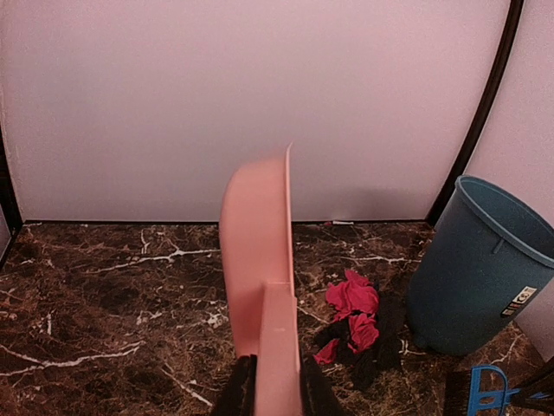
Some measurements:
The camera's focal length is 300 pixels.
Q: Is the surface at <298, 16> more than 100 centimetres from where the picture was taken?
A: no
